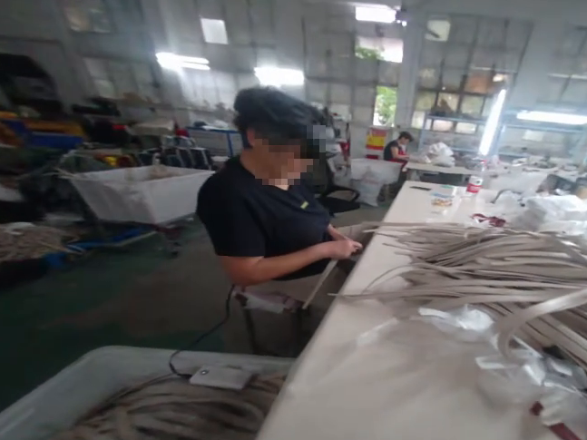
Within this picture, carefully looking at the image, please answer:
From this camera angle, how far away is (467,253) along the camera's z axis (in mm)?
624

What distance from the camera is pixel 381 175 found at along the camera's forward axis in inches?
168.73

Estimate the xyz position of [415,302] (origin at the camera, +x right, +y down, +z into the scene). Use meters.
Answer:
(0.242, 0.228, 0.537)

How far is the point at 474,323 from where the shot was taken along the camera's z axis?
1.312ft

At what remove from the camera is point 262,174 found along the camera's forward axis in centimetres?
88.8

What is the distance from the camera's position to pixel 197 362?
3.070 ft

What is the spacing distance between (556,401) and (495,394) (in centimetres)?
8.6

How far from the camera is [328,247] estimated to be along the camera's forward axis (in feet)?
2.919

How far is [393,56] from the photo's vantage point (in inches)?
307.42

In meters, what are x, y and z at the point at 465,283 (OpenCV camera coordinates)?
(0.347, 0.173, 0.510)

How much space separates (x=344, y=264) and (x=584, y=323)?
834 mm

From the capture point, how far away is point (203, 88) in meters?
9.511

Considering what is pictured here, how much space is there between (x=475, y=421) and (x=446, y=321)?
19.0cm

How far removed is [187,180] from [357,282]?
2067 millimetres

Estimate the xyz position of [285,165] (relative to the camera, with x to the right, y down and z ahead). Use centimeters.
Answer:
(-1.1, -21.6, 98.7)

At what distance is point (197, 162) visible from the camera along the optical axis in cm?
512.6
